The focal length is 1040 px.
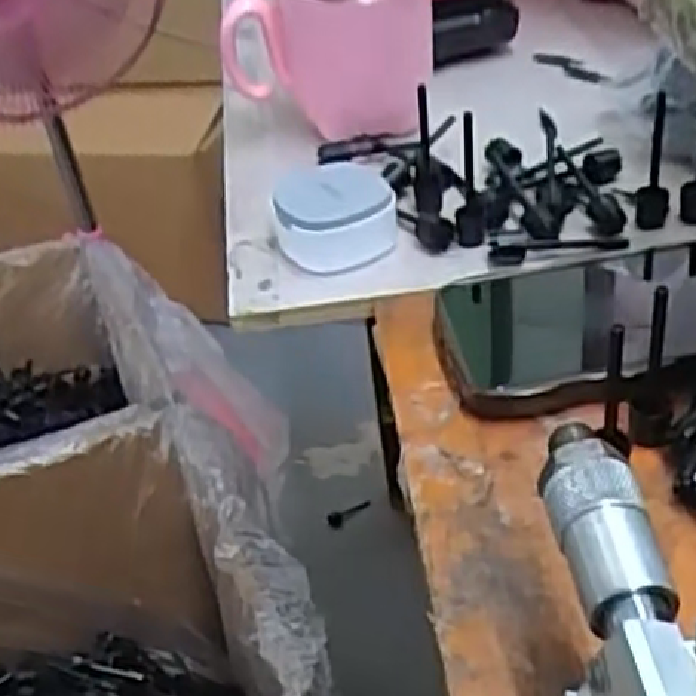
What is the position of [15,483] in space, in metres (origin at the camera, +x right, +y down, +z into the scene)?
(-0.253, 0.103, 0.796)

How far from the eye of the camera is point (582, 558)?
24.6 centimetres

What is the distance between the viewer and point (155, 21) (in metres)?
1.13

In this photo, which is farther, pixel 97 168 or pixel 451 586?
pixel 97 168

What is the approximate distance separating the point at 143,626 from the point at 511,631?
0.64 meters

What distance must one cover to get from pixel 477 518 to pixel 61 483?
52.1cm

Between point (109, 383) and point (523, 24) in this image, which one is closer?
point (523, 24)

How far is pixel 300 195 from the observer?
0.49 metres

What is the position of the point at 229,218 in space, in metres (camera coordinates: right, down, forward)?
(-0.059, -0.064, 0.525)

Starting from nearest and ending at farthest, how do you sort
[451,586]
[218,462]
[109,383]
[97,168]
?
1. [451,586]
2. [218,462]
3. [109,383]
4. [97,168]

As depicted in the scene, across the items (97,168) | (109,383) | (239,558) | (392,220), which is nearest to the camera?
(392,220)

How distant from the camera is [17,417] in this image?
3.297 ft

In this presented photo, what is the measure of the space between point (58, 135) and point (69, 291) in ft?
0.60

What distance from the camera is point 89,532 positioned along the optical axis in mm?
810

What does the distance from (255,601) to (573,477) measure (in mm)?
435

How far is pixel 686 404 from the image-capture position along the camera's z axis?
0.36m

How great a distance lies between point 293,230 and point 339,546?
862mm

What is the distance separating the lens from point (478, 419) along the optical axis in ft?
1.28

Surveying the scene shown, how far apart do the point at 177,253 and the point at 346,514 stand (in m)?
0.47

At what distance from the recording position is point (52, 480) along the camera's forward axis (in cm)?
79.6

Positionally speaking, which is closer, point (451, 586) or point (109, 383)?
point (451, 586)

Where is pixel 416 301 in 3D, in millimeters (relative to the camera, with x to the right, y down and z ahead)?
(30, -20, 455)

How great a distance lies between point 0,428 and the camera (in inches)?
38.96
